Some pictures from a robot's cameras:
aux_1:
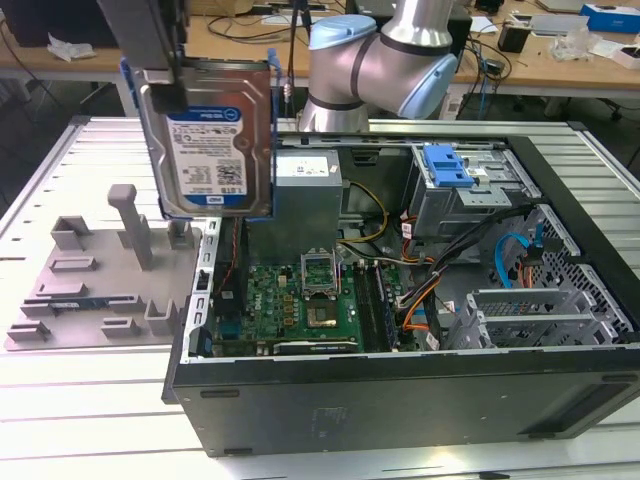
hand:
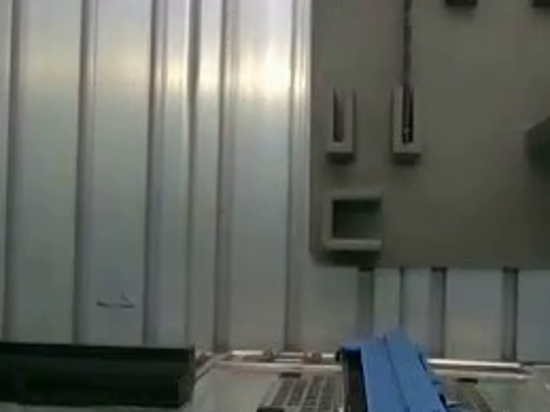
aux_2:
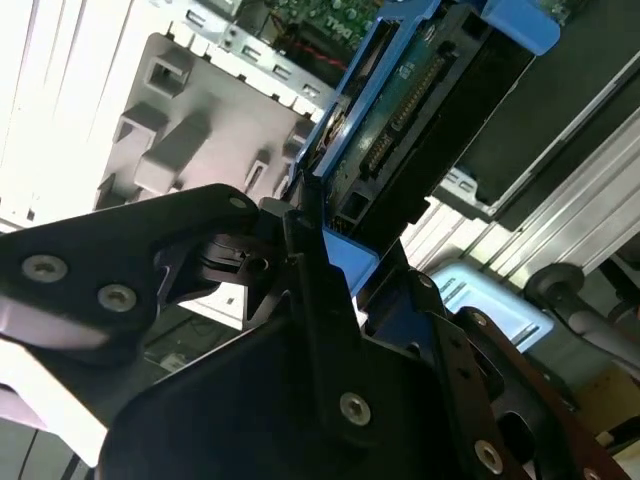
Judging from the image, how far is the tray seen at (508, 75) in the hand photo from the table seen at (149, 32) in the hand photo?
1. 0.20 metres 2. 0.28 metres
1. 0.20 metres
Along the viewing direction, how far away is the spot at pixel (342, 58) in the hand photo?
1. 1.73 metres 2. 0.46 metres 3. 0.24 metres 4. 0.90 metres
2. 0.46 metres
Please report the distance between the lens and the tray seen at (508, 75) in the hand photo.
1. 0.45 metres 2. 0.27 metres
1. 0.45 metres
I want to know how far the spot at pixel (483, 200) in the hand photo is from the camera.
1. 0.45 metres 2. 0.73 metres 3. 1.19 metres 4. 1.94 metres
1. 0.45 metres
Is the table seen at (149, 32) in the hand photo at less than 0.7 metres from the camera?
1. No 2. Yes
2. Yes
